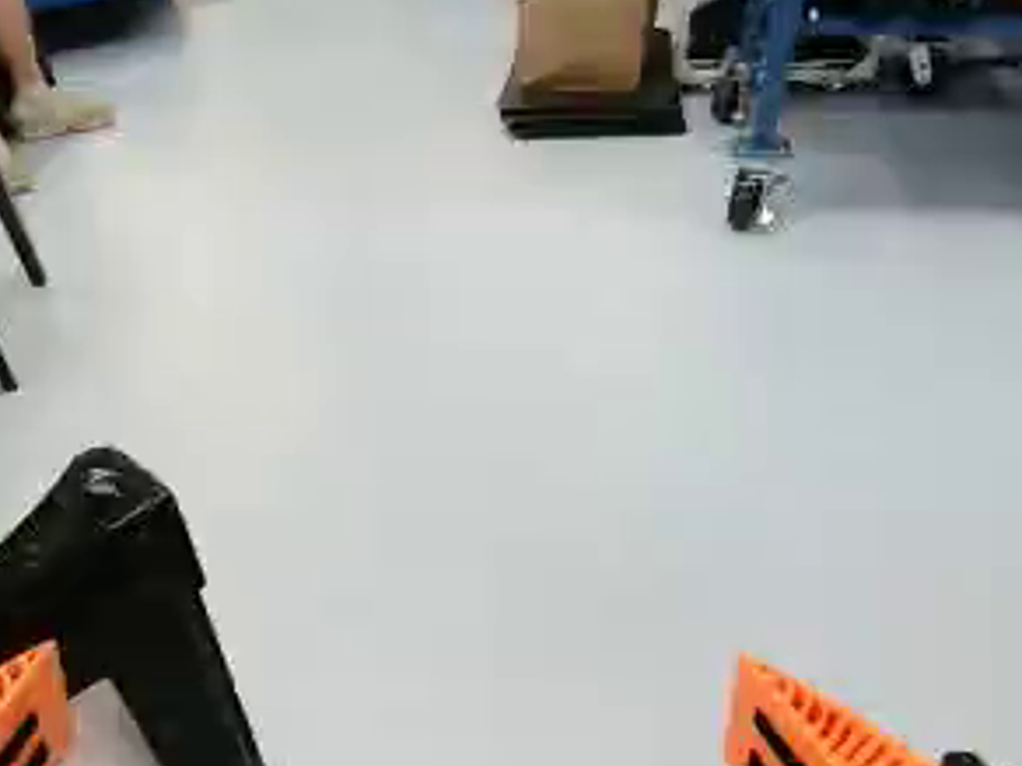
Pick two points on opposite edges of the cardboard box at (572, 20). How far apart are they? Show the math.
Actual size ≈ 37.2 cm
Edge pixels: (519, 20), (652, 20)
Size in pixels = 652 - 519 = 133 px
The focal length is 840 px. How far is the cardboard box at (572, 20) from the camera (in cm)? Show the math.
Distance = focal length × actual size / size in pixels = 840 × 37.2 / 133 = 234.9 cm
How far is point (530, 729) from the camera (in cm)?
102.8
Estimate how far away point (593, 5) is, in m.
2.32
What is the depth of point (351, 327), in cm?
173.8
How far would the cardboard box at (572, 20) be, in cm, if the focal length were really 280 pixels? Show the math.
Distance = focal length × actual size / size in pixels = 280 × 37.2 / 133 = 78.3 cm
